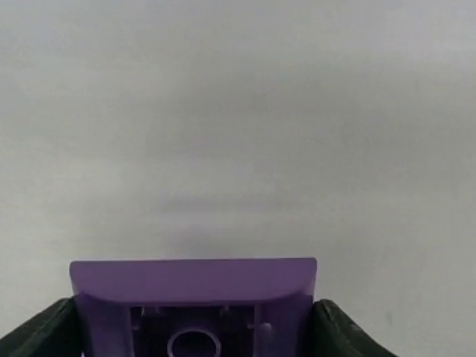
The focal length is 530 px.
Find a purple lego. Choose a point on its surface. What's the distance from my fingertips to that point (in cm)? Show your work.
Where the fingertips would meet: pixel (185, 314), depth ≈ 14.9 cm
Purple lego: pixel (178, 327), depth ≈ 12.9 cm
Ahead = object depth − fingertip depth = 12.9 − 14.9 = -2.0 cm
Right of the fingertips ≈ -0.1 cm
Down from the fingertips ≈ 0.1 cm
Total distance = √(ahead² + right² + down²) = √((-2.0)² + (-0.1)² + 0.1²) = 2.0 cm
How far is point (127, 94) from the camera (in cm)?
16.1
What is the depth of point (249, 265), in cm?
13.4
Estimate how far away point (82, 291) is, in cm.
12.8
